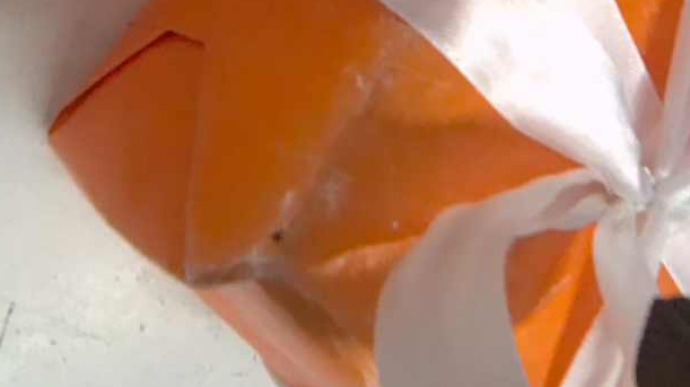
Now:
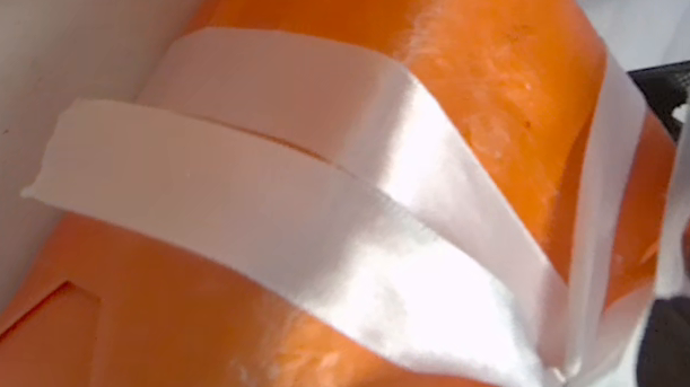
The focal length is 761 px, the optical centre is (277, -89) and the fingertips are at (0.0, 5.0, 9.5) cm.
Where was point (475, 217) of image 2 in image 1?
out of view
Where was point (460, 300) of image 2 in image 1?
[570, 66]
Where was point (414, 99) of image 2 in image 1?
out of view
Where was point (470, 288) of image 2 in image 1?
[582, 55]
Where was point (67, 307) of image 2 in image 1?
[168, 54]
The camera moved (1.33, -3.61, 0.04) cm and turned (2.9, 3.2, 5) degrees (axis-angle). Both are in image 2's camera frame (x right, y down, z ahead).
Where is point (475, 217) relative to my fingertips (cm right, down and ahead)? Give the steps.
Same point in image 1: out of view, so can't triangulate
Estimated depth: about 14.2 cm
Right of the camera: about 3.7 cm
Down from the camera: about 5.3 cm
Offset = (right, down, depth) - fingertips = (3.7, 5.3, 14.2) - (0.0, 5.0, 9.5) = (3.7, 0.3, 4.7) cm
Would closing now pinch that exact spot? no
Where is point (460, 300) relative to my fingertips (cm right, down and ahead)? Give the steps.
Same point in image 1: (570, 66)
Lens distortion: small
With the camera's turn undone = (570, 66) rotated by (-2.9, -3.2, -5) degrees = (539, 79)
Disparity in y = 79 - 300 = -221 px
Pixels from centre = 79 - (-89) = 168 px
Depth = (focal length * move down - pixels from centre * move ahead) / disparity = (761 * (-3.61) - 168 * 0.04) / (-221) = (-2747.21 - 6.72) / (-221) = -2753.93 / (-221) = 12.5 cm
Right of the camera: about 3.0 cm
Down from the camera: about 6.0 cm
Offset = (right, down, depth) - fingertips = (3.0, 6.0, 12.5) - (0.0, 5.0, 9.5) = (3.0, 1.0, 3.0) cm
Would closing now pinch that exact spot? no
